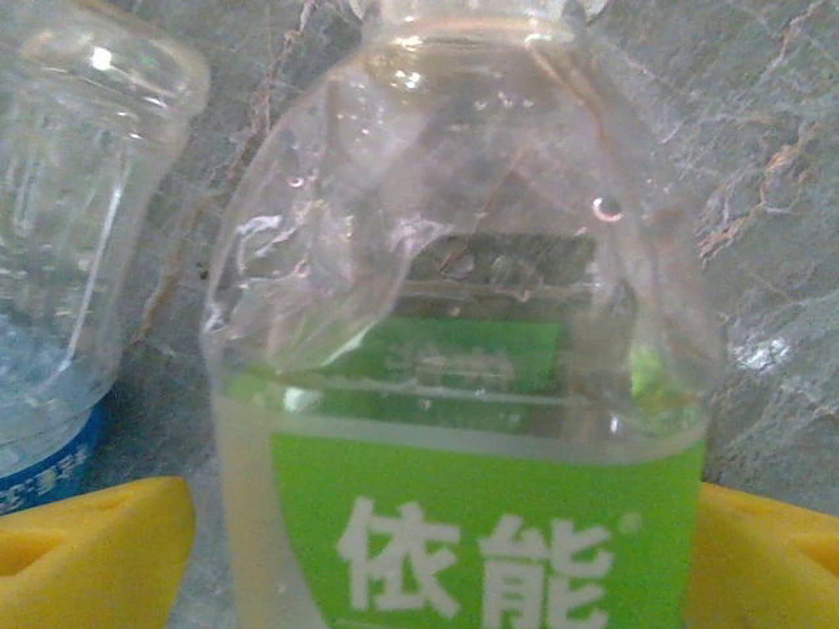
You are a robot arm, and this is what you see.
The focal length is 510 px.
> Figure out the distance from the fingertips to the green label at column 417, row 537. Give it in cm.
3.1 centimetres
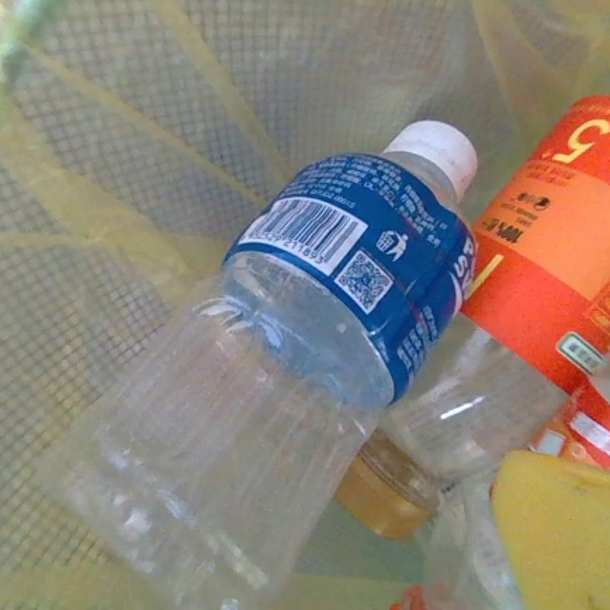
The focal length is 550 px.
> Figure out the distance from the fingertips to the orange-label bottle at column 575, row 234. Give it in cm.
12.1 centimetres
